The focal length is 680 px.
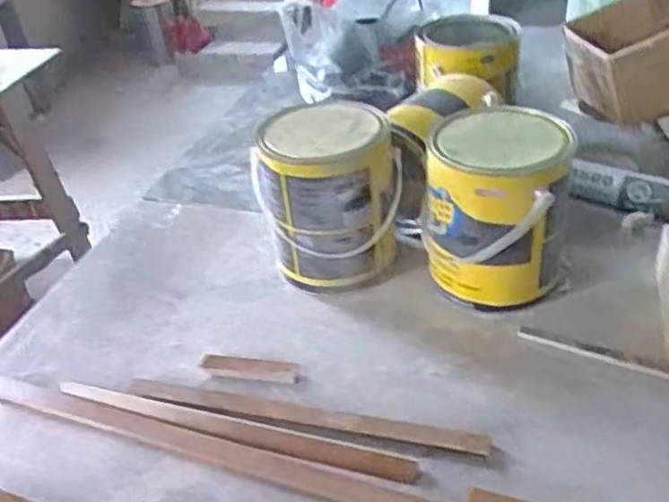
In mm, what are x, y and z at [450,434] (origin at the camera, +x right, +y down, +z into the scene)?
(102, 160, 596)

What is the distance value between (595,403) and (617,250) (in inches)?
9.96

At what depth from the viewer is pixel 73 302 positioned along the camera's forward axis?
809 mm

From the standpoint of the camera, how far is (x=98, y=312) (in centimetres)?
79.1

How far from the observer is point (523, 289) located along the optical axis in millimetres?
689

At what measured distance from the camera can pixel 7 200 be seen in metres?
2.437

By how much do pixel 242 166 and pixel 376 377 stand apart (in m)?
0.486

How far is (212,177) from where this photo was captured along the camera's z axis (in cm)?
102.7

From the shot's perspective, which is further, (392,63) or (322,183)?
(392,63)

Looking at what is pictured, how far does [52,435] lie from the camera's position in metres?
0.653

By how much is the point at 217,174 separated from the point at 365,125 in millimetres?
370

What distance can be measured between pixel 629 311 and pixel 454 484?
0.275m

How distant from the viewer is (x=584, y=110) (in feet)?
3.413

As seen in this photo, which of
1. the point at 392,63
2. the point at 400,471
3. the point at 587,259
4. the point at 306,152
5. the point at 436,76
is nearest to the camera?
the point at 400,471

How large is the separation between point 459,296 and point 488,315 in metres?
0.036

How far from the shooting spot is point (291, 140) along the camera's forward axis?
704 millimetres

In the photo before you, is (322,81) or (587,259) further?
(322,81)

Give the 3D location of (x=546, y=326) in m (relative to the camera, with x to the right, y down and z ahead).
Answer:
(0.214, 0.076, 0.688)

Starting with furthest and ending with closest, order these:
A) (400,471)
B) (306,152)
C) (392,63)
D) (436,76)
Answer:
1. (392,63)
2. (436,76)
3. (306,152)
4. (400,471)

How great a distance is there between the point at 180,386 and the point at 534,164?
400 millimetres

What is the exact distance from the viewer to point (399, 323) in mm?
722

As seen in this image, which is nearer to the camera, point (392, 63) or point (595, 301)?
point (595, 301)

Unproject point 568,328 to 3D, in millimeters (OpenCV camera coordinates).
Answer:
(234, 78, 682)
